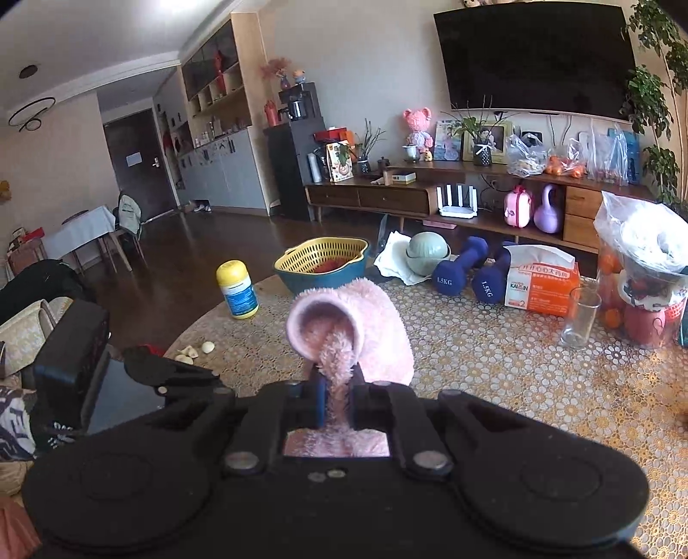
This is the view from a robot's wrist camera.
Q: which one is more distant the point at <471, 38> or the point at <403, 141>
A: The point at <403, 141>
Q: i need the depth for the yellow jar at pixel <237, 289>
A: Approx. 59 cm
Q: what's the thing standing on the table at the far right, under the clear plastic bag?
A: It's a clear container with red and orange fruit in it.
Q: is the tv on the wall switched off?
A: Yes, screen is black
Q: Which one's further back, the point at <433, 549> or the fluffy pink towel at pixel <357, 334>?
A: The fluffy pink towel at pixel <357, 334>
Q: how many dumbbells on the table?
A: Two
